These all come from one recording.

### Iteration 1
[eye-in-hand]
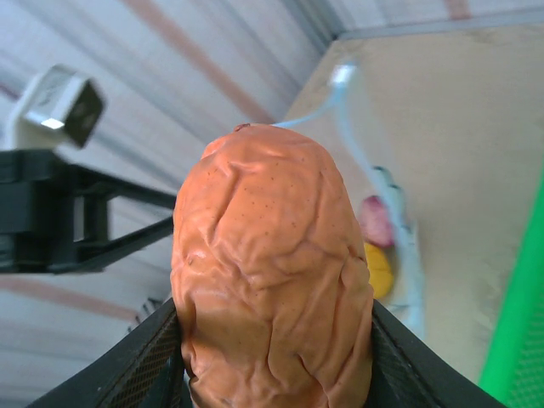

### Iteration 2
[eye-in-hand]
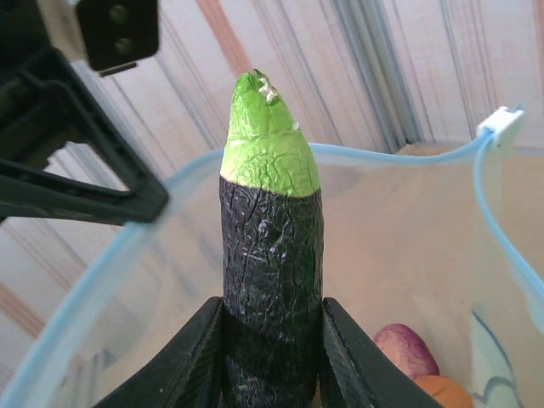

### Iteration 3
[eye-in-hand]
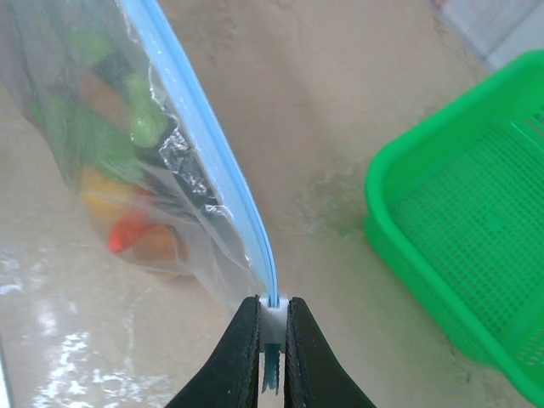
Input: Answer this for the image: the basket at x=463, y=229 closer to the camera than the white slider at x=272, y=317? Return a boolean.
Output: false
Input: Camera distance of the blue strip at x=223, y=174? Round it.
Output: 10 centimeters
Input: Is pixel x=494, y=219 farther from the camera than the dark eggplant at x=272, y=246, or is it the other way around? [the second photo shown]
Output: pixel x=494, y=219
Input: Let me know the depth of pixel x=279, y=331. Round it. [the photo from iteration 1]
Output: 7 centimeters
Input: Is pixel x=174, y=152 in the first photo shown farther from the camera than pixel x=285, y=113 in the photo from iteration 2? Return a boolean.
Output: true
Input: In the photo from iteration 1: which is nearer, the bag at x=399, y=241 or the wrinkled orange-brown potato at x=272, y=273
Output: the wrinkled orange-brown potato
